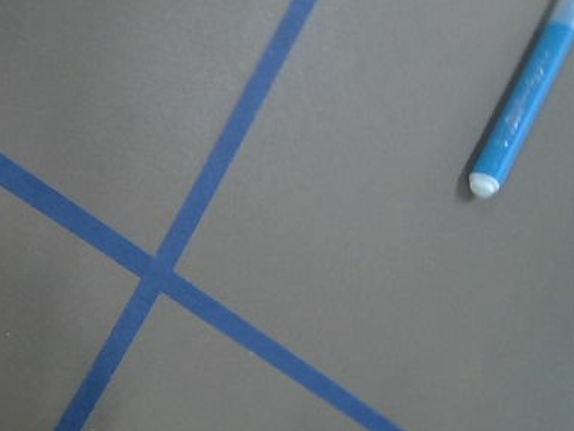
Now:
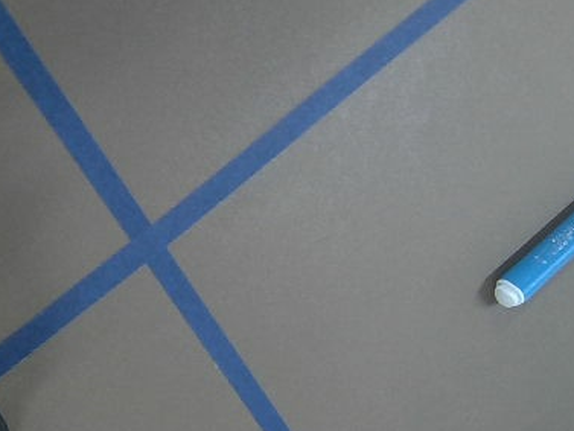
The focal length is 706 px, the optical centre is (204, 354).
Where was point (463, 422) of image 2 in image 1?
[483, 312]
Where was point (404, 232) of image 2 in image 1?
[371, 170]
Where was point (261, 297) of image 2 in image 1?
[268, 279]
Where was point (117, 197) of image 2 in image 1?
[116, 246]
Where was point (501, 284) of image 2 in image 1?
[473, 178]
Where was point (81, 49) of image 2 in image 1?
[39, 134]
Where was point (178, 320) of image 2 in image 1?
[206, 327]
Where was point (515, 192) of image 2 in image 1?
[458, 92]
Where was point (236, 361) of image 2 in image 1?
[267, 341]
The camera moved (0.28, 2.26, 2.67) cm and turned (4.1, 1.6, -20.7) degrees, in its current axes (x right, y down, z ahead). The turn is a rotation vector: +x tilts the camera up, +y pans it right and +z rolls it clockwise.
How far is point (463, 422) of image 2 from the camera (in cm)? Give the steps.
Match in image 1: (483, 312)
Lens distortion: small
Corrected for the turn = (483, 312) rotated by (-4.1, -1.6, 20.7) degrees = (450, 459)
Parallax in y = 459 - 422 = 37 px
Pixels from centre = 459 - 354 = 105 px
Depth = (focal length * move down - pixels from centre * move ahead) / parallax = (706 * 2.26 - 105 * 2.67) / 37 = (1595.56 - 280.35) / 37 = 1315.21 / 37 = 35.5 cm
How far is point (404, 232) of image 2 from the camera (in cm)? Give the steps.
Match in image 1: (371, 170)
Lens distortion: small
Corrected for the turn = (371, 170) rotated by (-4.1, -1.6, 20.7) degrees = (393, 289)
Parallax in y = 289 - 232 = 57 px
Pixels from centre = 289 - 354 = -65 px
Depth = (focal length * move down - pixels from centre * move ahead) / parallax = (706 * 2.26 - (-65) * 2.67) / 57 = (1595.56 - (-173.55)) / 57 = 1769.11 / 57 = 31.0 cm
